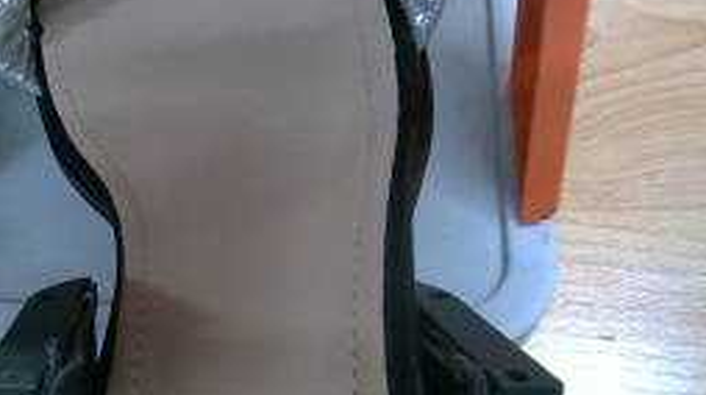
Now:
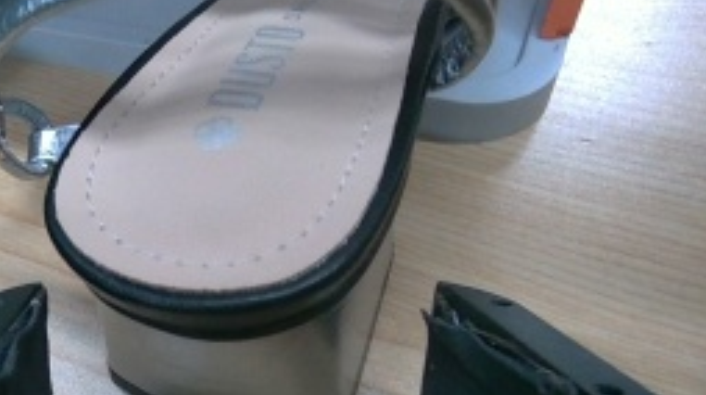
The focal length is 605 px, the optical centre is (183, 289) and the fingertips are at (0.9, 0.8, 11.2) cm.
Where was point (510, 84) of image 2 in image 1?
[508, 316]
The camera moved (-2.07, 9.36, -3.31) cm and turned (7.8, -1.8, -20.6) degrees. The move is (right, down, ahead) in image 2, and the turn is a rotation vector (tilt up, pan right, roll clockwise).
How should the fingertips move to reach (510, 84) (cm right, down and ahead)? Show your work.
Match in image 1: (508, 316)
Lens distortion: small
Without the rotation = (508, 316) rotated by (-7.8, 1.8, 20.6) degrees = (495, 521)
Shift in y = 521 − 84 = 437 px
Pixels from centre = 521 − 289 = 232 px
Depth = (focal length × move down − pixels from centre × move ahead) ÷ shift = (605 × 9.36 − 232 × (-3.31)) ÷ 437 = (5662.8 − (-767.92)) ÷ 437 = 6430.72 ÷ 437 = 14.7 cm
Right of the camera = (x − centre x) × depth ÷ focal length = (510 − 183) × 14.7 ÷ 605 = 7.9 cm
Down from the camera = (y − centre y) × depth ÷ focal length = (84 − 289) × 14.7 ÷ 605 = -5.0 cm
Offset = (right, down, depth) − fingertips = (7.9, -5.0, 14.7) − (0.9, 0.8, 11.2) = (7.0, -5.8, 3.5) cm
Would the fingertips close on that exact spot? no
